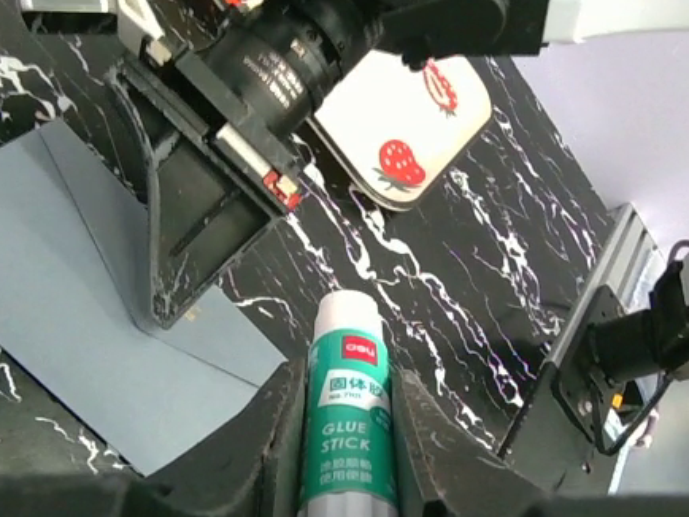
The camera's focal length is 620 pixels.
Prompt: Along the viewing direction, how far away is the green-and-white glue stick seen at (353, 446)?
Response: 4.4 inches

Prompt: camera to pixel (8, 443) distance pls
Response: 10.4 inches

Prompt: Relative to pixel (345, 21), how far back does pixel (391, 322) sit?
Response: 5.7 inches

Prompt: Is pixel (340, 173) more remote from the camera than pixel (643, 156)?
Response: no

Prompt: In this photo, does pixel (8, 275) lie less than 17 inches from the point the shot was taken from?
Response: yes

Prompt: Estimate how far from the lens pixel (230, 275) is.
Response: 14.8 inches

